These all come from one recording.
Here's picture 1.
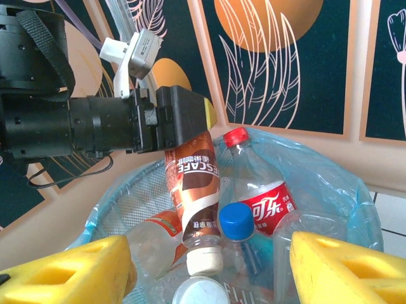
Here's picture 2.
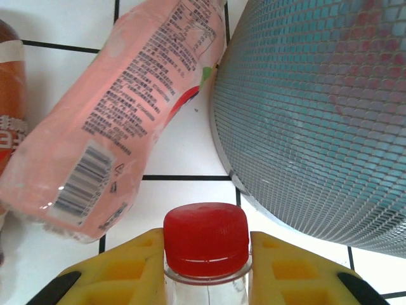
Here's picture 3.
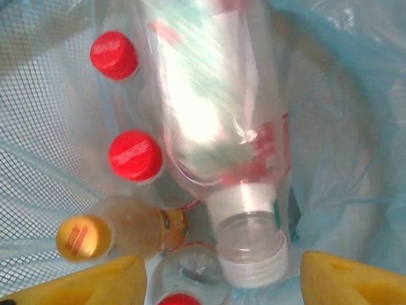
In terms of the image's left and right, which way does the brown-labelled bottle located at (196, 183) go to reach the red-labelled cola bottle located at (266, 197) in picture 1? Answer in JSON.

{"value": "right"}

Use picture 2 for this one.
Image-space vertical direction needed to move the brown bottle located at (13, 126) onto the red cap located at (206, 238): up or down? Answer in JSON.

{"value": "down"}

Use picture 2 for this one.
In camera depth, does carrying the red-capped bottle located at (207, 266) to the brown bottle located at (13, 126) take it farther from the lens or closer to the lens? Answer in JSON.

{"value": "farther"}

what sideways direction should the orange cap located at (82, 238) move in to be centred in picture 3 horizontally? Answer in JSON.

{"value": "right"}

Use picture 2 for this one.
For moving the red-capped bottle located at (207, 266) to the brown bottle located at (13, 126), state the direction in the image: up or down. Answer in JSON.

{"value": "up"}

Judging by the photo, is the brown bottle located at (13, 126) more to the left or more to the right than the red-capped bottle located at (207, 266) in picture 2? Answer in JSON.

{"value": "left"}

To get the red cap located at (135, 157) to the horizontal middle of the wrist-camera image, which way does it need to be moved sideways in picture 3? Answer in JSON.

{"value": "right"}

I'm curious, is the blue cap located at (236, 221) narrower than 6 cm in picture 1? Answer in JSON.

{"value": true}

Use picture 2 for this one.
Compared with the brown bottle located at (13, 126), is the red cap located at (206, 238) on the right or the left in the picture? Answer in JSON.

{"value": "right"}

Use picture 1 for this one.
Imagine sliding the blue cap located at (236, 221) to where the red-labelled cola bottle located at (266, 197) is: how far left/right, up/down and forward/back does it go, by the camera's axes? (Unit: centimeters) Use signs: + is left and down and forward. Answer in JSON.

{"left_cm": -4.0, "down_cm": -1.1, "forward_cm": 6.0}

